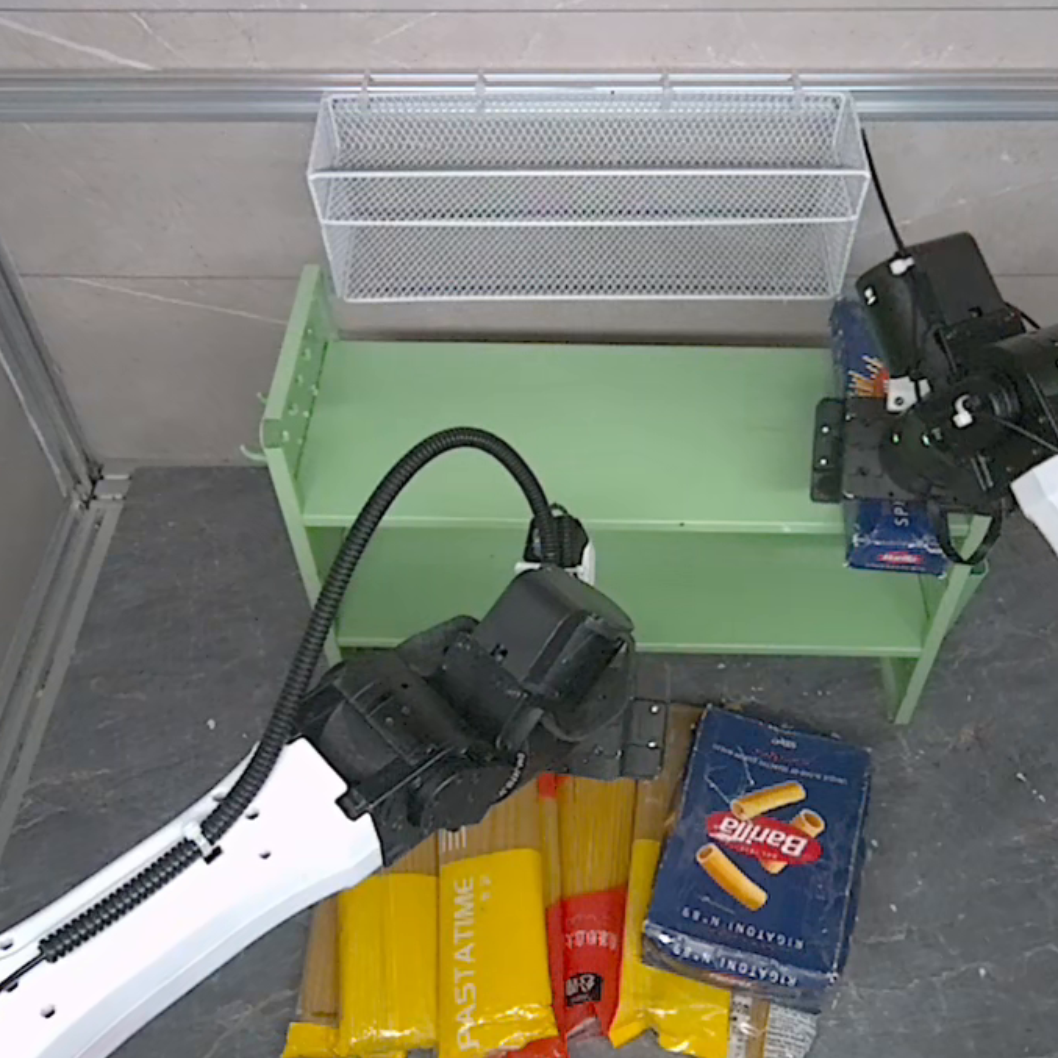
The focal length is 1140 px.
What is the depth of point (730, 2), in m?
0.89
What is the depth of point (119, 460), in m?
1.25
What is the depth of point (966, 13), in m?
0.89
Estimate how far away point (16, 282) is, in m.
1.08
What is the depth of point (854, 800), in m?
0.88
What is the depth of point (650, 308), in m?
1.11
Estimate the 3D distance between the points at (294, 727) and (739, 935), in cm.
44.3
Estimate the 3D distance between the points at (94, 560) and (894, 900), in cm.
83.7
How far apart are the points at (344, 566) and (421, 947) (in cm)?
44.6
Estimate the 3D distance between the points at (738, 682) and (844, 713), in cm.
10.0
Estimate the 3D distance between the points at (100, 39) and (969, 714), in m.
0.93
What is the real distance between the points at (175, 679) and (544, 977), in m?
0.46
